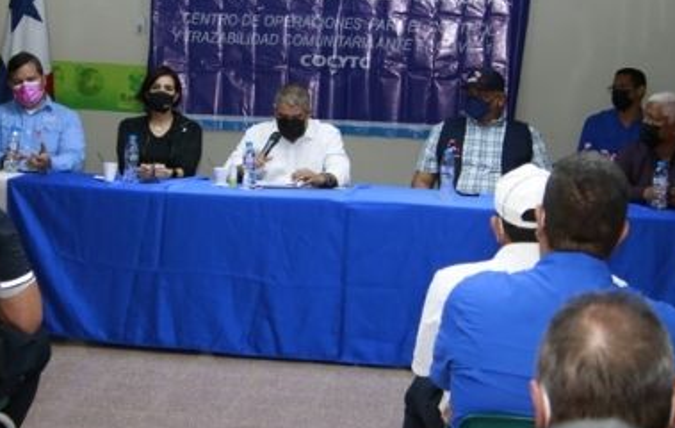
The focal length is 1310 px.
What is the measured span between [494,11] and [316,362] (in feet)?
10.5

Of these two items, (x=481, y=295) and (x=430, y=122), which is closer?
(x=481, y=295)

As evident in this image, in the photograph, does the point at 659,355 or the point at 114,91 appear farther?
the point at 114,91

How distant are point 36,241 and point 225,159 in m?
2.81

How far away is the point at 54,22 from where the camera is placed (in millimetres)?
8588

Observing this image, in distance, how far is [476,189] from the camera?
6.58m

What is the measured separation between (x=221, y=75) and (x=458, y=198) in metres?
2.95

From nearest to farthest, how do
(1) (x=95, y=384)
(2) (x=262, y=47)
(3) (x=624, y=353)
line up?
(3) (x=624, y=353), (1) (x=95, y=384), (2) (x=262, y=47)

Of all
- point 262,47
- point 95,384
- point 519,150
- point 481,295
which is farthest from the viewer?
point 262,47

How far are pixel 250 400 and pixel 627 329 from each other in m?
3.63

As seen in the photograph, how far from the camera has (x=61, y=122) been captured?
6.38 m

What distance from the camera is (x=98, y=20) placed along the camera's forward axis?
337 inches

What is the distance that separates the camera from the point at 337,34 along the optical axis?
328 inches

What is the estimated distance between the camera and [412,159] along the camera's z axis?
27.9 ft

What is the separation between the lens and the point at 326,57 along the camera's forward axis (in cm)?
834

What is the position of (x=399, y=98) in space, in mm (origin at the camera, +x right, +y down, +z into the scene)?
(398, -735, 8379)

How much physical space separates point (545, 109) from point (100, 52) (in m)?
2.93

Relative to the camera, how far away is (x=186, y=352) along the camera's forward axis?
6014 mm

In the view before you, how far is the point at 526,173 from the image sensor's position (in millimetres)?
3465

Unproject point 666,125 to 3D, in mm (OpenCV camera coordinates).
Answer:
(1532, -412, 6182)

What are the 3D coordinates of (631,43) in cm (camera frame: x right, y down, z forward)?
(185, -107, 833)

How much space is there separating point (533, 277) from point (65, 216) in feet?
11.8

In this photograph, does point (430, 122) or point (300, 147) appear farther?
point (430, 122)
